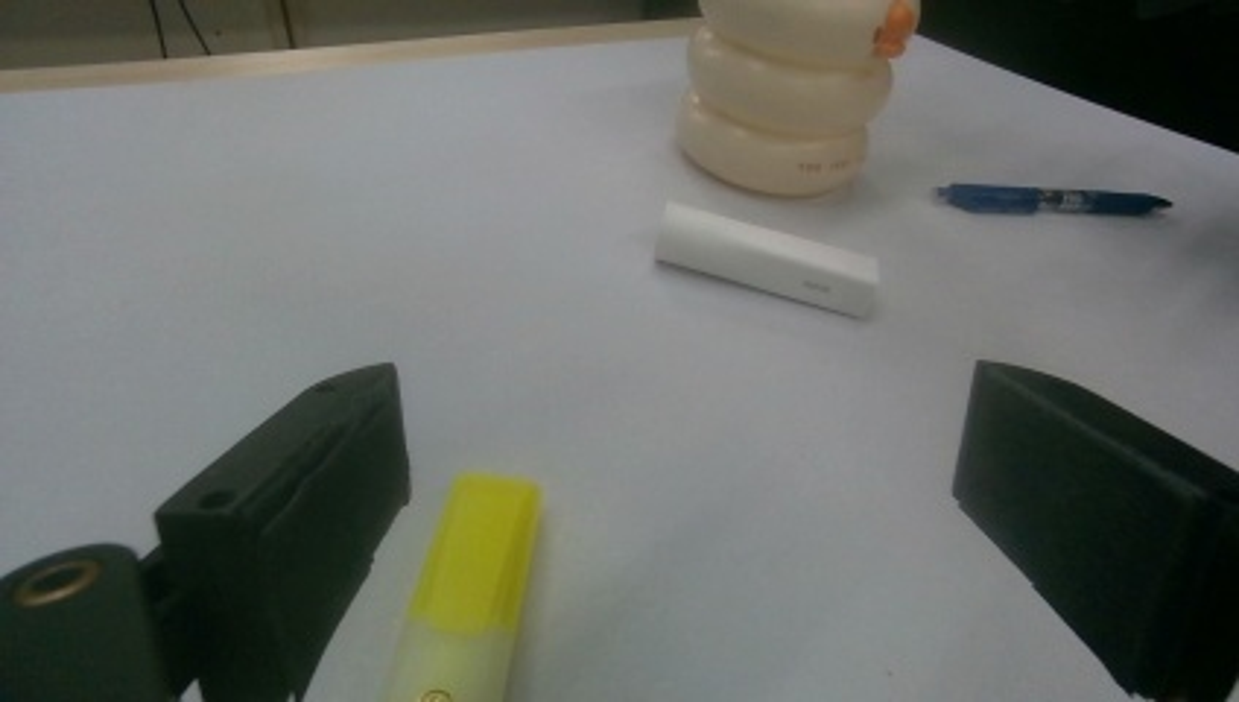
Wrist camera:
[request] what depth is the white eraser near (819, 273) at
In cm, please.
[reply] 24.8 cm
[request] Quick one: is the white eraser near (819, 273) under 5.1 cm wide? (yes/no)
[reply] Yes
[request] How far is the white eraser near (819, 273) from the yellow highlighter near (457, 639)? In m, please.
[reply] 0.185 m
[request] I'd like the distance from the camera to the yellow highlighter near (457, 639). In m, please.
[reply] 0.133 m
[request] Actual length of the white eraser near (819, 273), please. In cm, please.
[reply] 8.7 cm
